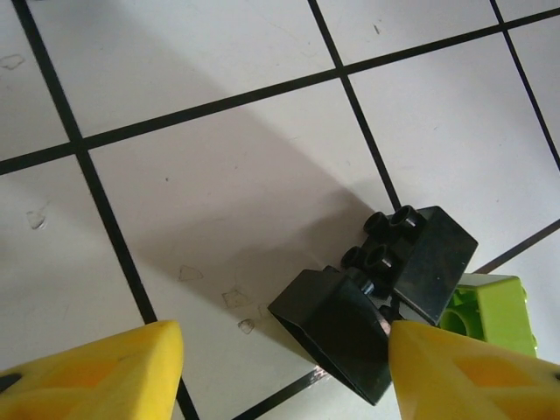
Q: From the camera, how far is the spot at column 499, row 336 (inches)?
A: About 4.2 in
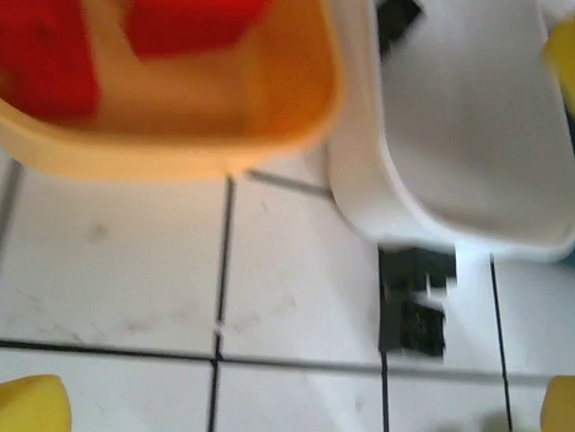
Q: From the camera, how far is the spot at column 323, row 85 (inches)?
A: About 9.3 in
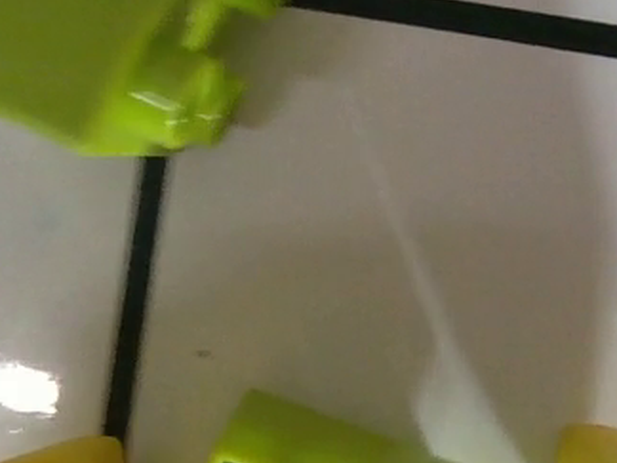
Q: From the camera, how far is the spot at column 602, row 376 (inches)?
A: About 3.6 in
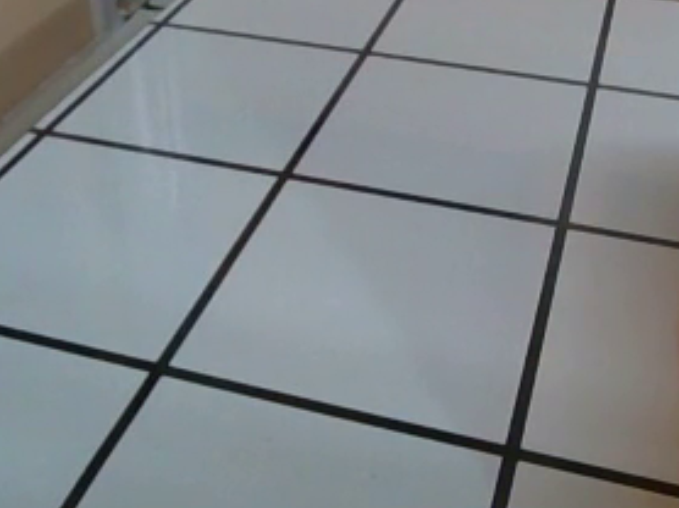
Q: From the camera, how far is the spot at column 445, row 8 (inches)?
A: About 18.0 in
